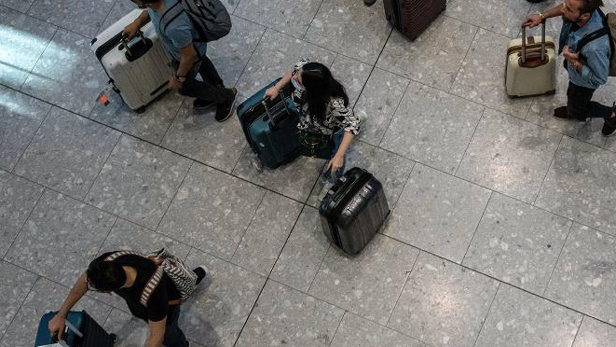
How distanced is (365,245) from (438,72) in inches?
65.0

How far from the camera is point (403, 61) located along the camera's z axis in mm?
7588

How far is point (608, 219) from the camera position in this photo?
22.3ft

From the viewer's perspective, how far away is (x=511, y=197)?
22.9 ft

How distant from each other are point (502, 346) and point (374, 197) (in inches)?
57.0

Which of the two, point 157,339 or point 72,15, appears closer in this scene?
point 157,339

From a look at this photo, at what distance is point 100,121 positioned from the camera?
782 cm

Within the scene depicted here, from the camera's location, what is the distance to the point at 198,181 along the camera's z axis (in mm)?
7438

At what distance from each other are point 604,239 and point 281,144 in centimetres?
260

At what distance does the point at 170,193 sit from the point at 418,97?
2187 mm

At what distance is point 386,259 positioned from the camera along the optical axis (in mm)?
6924

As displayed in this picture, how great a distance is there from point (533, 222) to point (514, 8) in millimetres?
1979

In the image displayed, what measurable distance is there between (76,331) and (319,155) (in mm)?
2149

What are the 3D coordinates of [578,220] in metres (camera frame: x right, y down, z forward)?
(2.09, 0.37, 6.83)

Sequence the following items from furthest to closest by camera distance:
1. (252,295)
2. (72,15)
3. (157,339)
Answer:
1. (72,15)
2. (252,295)
3. (157,339)

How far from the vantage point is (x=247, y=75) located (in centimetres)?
779

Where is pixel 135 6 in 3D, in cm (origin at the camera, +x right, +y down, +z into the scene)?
(-157, -153, 834)

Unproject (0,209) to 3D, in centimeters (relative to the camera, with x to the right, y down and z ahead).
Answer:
(-250, 29, 760)

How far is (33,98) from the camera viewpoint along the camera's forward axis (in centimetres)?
799

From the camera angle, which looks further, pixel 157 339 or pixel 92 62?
pixel 92 62

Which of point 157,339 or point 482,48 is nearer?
point 157,339

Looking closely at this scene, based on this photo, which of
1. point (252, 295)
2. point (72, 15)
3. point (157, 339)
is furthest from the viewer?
point (72, 15)

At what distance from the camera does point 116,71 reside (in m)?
7.24
